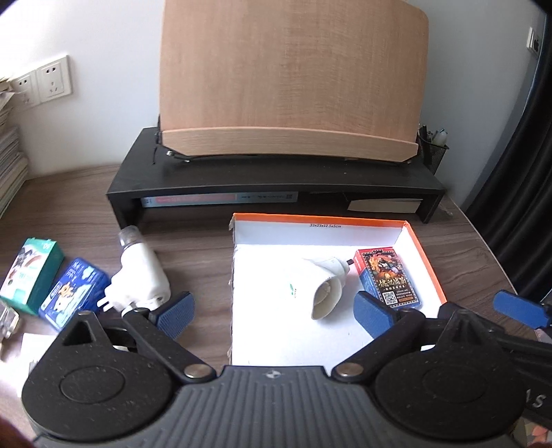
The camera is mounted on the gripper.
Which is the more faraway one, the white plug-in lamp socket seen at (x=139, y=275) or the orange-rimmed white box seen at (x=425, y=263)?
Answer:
The orange-rimmed white box
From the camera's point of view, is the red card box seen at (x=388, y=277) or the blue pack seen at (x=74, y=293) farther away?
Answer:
The red card box
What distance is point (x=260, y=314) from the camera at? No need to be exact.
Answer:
About 26 cm
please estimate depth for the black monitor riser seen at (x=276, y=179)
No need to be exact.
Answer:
About 30 cm
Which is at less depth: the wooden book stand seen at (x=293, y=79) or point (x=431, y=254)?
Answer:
The wooden book stand seen at (x=293, y=79)
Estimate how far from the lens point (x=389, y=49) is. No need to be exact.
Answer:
About 27 cm
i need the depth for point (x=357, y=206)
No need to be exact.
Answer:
About 37 cm
